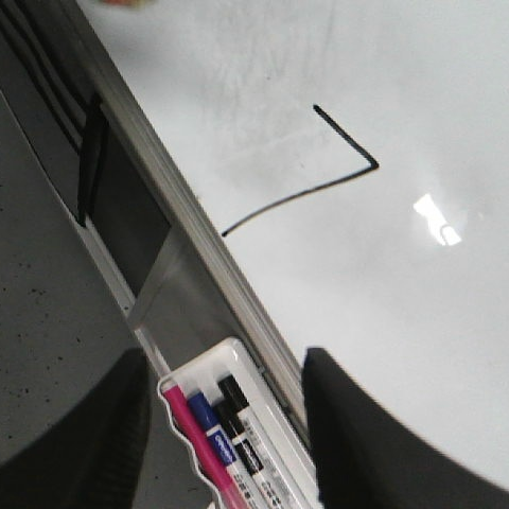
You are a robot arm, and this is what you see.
Tell me how much farther the gripper must advance to line up with the marker seen at [198, 403].
(a) 58.8 cm (b) 127.0 cm (c) 27.2 cm
c
The marker seen at [198, 403] is to the right of the end effector, true?
(a) Yes (b) No
b
